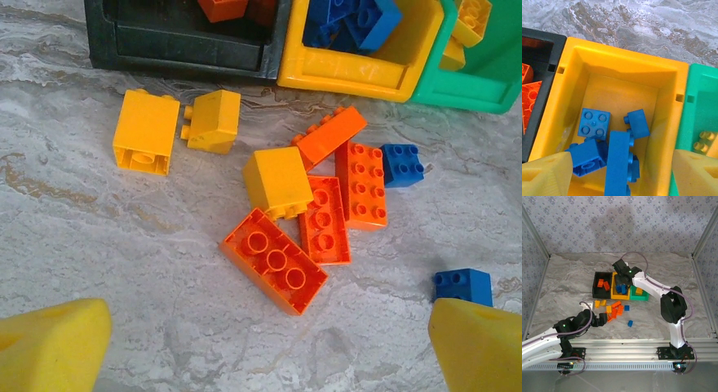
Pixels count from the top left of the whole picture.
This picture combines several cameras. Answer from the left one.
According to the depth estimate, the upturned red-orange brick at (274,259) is 20.2cm from the camera.
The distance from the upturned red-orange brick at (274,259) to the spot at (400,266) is 11.1cm.
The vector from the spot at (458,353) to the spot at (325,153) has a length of 15.6cm.
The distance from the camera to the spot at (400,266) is 24.8cm.
